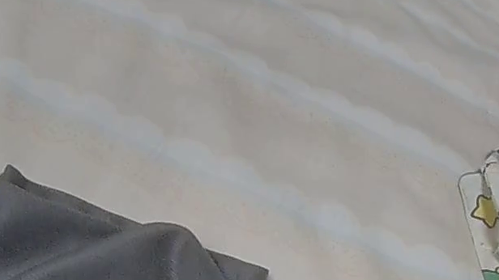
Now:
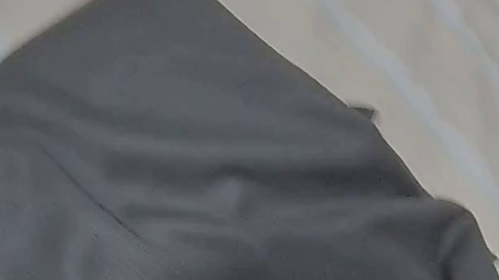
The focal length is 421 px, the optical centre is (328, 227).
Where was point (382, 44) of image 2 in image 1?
[81, 92]
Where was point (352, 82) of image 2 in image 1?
[48, 145]
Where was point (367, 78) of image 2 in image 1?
[66, 133]
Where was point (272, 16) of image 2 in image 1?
out of view
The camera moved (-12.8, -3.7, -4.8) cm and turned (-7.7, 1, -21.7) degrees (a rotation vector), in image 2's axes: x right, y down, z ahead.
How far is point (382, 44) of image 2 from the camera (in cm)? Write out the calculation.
Same point in image 1: (81, 92)
Lens distortion: too large to triangulate
Estimated depth ~ 23.5 cm
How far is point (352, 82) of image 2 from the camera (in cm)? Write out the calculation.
Same point in image 1: (48, 145)
Lens distortion: too large to triangulate
Estimated depth ~ 22.2 cm
